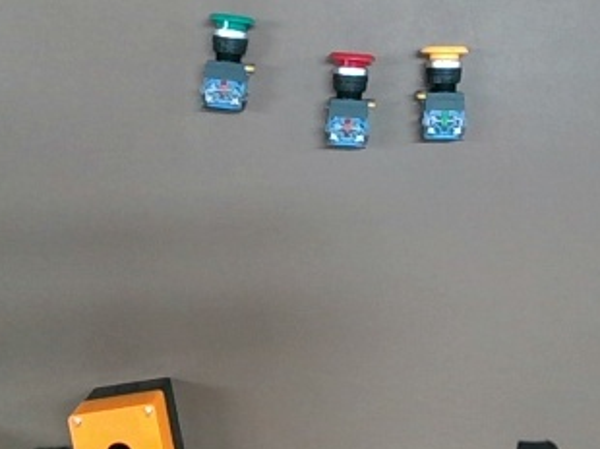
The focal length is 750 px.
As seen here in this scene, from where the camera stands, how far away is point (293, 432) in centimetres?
68.2

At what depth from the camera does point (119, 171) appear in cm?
65.4

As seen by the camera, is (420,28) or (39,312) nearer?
(420,28)

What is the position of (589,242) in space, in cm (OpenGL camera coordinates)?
(25.2, -1.6, -64.0)

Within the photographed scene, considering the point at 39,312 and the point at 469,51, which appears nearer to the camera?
the point at 469,51

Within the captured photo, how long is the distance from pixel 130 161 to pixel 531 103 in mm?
347

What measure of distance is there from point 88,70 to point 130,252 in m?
0.160

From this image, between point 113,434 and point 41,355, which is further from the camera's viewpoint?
point 41,355

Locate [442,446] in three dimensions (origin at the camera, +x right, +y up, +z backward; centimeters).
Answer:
(12.8, -19.9, -67.7)

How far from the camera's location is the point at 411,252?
650mm

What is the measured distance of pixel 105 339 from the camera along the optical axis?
26.70 inches

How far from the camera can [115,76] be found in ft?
2.104

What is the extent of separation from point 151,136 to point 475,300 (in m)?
0.314

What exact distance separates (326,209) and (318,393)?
0.165 m

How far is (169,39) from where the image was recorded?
63.4 cm

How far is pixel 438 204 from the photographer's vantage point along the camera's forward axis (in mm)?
642

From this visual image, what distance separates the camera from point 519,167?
24.92 inches

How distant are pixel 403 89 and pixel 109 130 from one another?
25.4 centimetres

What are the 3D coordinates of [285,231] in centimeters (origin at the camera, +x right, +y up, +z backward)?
(-1.2, -0.5, -65.4)

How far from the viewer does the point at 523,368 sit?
0.661 metres

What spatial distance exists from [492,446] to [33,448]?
413 millimetres
